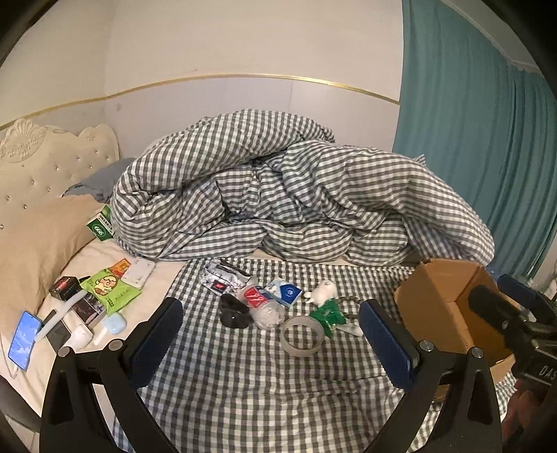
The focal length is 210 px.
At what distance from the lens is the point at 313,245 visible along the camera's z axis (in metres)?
0.576

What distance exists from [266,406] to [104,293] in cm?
41.8

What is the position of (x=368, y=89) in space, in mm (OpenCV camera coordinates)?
(619, -939, 1001)

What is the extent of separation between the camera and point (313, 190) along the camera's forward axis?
50.2cm

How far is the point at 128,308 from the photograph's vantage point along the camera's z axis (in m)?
0.407

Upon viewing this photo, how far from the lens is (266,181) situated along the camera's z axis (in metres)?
0.554

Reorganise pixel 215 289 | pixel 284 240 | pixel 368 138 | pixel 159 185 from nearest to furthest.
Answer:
pixel 159 185 < pixel 215 289 < pixel 284 240 < pixel 368 138

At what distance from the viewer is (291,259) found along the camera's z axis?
1.917 feet

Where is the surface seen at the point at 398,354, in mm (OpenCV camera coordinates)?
(51, 46, 65)

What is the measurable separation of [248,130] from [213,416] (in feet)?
1.908

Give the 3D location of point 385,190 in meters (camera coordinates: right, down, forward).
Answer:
(0.278, -0.117, 0.454)

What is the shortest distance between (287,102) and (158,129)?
2.852ft

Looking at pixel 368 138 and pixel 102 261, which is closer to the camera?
pixel 102 261

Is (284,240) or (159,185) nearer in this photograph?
(159,185)

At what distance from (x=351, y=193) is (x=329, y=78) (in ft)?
3.268

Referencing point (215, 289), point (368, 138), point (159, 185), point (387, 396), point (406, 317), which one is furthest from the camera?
point (368, 138)

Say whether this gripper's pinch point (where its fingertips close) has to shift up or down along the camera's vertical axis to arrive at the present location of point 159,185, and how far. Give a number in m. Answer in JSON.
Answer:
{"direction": "up", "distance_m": 0.152}

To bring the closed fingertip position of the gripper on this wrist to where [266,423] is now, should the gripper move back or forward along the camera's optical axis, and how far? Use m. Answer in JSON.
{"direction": "forward", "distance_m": 0.113}

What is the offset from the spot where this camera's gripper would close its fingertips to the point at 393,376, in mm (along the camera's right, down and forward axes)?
(51, 22, -66)

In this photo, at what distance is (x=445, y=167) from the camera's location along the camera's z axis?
1291 mm

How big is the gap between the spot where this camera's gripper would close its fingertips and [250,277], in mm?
354

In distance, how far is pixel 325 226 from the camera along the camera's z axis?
579mm

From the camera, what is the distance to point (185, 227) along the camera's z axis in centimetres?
52.0

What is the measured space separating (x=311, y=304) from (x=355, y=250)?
22.8 cm

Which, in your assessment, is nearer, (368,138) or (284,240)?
(284,240)

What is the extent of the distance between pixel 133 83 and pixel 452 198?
1.790 m

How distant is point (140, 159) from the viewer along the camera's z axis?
0.374 meters
